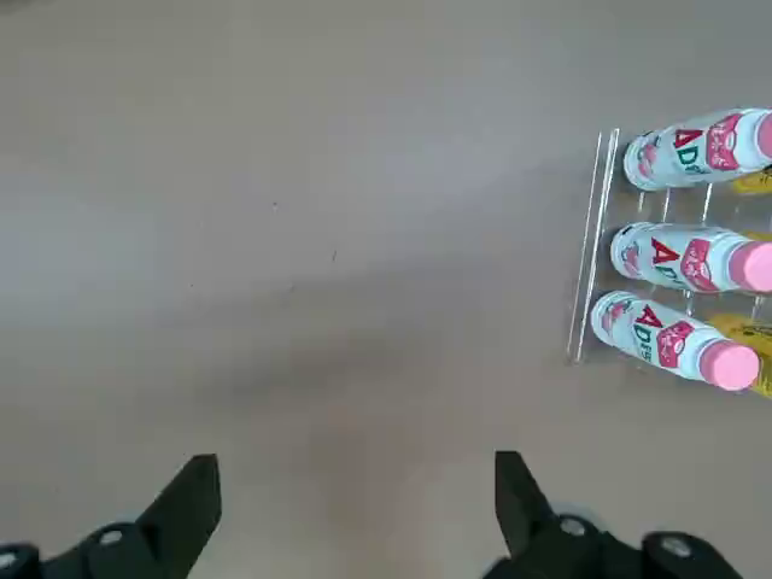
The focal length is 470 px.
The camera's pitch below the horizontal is 81°.
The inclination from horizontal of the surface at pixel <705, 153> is 86°.
